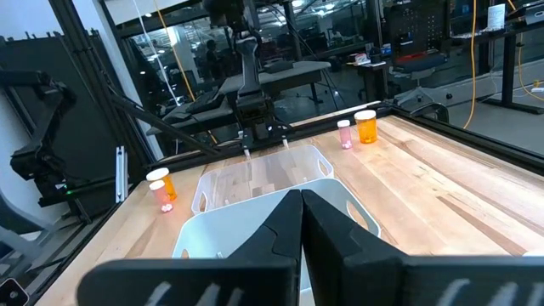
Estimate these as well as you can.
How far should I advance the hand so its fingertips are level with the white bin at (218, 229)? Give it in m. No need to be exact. 0.19
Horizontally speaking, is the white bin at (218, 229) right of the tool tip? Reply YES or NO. NO
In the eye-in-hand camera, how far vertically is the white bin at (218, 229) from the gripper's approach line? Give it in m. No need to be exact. down by 0.15
